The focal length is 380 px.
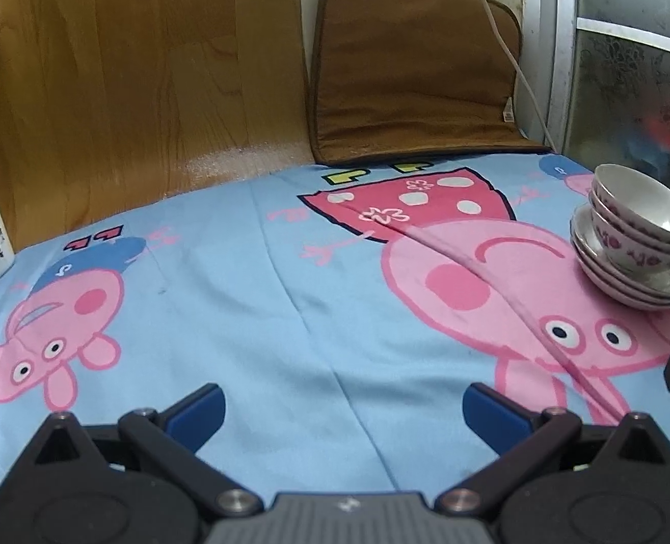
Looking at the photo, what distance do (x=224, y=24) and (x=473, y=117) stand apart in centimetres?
41.5

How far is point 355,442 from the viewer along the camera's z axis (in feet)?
0.51

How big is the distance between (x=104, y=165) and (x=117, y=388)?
0.37 metres

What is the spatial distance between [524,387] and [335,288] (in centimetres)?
13.2

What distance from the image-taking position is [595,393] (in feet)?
0.53

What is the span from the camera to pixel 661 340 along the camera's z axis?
0.19 m

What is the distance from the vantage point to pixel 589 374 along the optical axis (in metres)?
0.17

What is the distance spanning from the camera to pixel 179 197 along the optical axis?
42.6 centimetres

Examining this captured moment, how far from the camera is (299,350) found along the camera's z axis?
0.20 meters

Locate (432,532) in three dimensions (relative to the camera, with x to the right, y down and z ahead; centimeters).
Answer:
(1.4, 3.8, 4.5)

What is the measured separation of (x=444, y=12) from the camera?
45.6 centimetres

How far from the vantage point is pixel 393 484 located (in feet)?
0.45

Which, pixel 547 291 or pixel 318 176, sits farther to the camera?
pixel 318 176

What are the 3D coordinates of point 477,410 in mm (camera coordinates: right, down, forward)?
(52, 50, 125)

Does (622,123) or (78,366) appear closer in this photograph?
(78,366)

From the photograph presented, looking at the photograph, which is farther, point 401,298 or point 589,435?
point 401,298

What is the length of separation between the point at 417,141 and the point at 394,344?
397 mm

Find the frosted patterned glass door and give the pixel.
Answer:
[655, 102]
